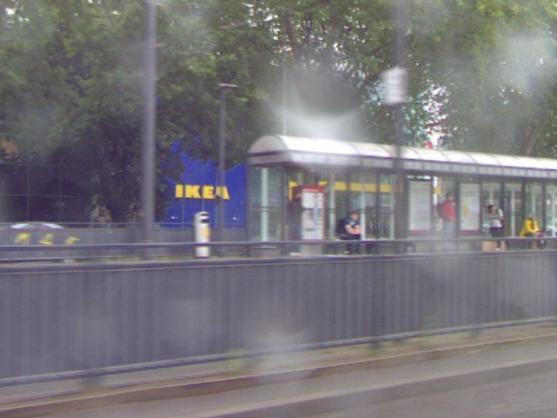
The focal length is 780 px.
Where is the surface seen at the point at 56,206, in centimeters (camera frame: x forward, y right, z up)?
(5808, -1692, 16)

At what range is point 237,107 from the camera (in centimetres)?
3768

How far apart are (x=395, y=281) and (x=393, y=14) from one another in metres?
2.38

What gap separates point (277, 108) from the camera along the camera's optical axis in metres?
37.4

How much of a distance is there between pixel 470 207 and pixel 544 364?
74.3ft

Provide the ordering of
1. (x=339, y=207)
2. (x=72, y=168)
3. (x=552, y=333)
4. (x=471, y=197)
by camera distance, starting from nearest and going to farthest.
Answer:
(x=552, y=333)
(x=339, y=207)
(x=471, y=197)
(x=72, y=168)

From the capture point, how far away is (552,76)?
169 feet

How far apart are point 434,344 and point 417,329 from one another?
20cm

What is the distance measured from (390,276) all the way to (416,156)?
59.4 ft

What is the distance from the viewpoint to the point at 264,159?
2331 centimetres

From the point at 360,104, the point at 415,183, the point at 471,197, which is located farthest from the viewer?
the point at 360,104

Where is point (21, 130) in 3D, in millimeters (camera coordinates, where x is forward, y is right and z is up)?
(42537, -14427, 4256)

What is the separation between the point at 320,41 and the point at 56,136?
49.2 ft

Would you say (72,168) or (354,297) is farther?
(72,168)

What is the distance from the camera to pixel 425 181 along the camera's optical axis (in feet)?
92.4

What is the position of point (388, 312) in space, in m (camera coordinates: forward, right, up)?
(7.32, 0.95, -0.89)

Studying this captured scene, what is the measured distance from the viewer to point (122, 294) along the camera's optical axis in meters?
5.37

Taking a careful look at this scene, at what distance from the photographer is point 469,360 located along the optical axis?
7134 millimetres

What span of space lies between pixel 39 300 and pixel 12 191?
54.0 meters

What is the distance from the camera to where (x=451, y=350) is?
7.46m

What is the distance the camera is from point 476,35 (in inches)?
1424

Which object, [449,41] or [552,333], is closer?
[552,333]

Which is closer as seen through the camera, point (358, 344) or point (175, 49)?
point (358, 344)
